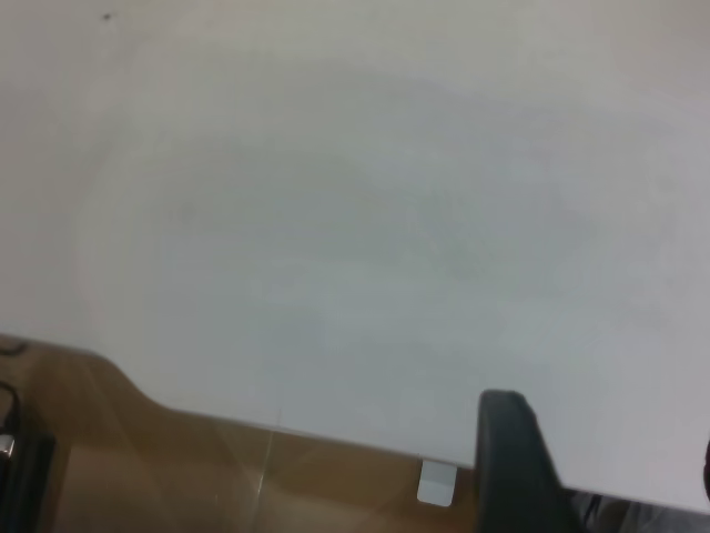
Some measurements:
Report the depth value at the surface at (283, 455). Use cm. 136.1 centimetres
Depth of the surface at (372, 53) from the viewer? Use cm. 49.7 centimetres
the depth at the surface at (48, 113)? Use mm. 479 millimetres
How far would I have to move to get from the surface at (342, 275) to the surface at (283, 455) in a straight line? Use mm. 998 millimetres
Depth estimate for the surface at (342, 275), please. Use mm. 442 millimetres
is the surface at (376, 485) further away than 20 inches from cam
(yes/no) yes
